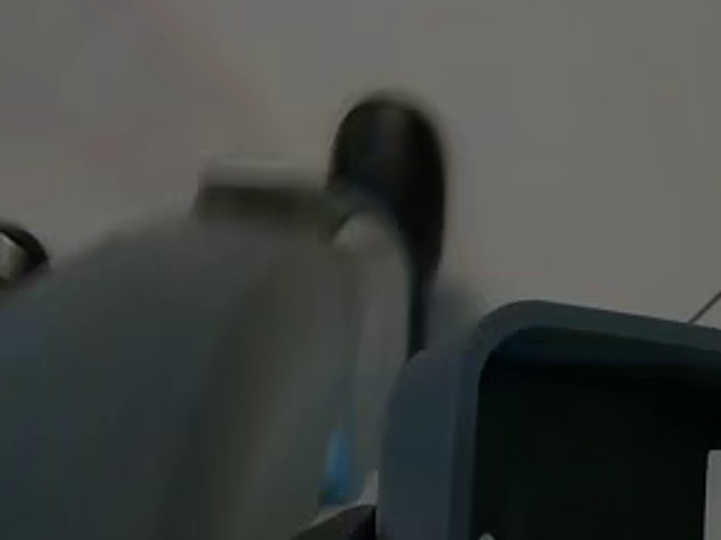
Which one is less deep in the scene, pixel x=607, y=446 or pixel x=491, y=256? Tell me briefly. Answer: The closer one is pixel x=607, y=446.
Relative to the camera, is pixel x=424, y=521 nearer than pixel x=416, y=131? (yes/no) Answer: Yes
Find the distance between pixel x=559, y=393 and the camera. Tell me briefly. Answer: 4.4 inches, roughly.
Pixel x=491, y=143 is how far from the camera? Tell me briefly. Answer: It's roughly 25.0 inches from the lens.
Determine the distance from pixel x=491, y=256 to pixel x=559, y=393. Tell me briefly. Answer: Roughly 20.9 inches in a straight line.
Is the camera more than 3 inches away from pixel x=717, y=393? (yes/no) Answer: Yes
